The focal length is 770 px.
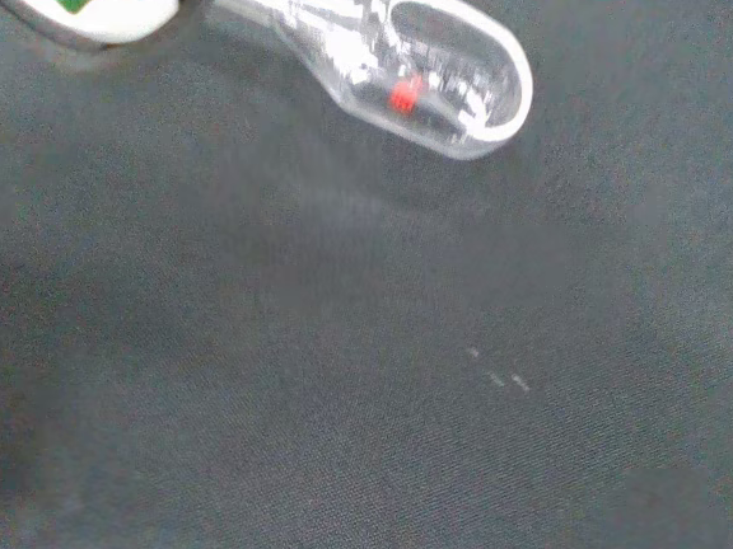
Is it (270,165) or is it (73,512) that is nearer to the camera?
(73,512)

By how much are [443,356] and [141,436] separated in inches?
3.05

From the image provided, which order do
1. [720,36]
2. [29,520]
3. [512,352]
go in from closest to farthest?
1. [29,520]
2. [512,352]
3. [720,36]

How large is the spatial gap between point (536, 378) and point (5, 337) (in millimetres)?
133

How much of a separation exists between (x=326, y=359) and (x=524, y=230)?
0.068 m

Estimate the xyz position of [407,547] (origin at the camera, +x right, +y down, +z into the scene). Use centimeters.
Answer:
(1.0, 6.6, 18.8)

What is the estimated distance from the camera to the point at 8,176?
0.200 m

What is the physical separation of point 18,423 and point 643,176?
0.594 ft

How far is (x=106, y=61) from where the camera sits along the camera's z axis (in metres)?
0.214

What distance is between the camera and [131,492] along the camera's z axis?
0.598 feet

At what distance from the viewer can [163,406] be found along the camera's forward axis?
189 mm

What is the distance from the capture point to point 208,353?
0.639 ft

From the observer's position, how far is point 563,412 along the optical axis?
0.205 m

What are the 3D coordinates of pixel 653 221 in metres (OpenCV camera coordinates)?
(0.084, -0.015, 0.226)

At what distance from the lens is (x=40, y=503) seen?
0.179 meters

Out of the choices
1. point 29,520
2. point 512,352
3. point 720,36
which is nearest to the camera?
point 29,520

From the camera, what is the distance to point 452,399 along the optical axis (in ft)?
0.660

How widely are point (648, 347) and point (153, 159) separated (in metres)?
0.143

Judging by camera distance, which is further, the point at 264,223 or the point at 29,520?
the point at 264,223

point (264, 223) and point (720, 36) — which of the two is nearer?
point (264, 223)

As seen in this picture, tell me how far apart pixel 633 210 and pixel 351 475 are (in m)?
0.112

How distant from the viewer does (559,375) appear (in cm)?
20.7

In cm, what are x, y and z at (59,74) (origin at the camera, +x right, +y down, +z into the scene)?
(-8.1, -5.3, 21.1)
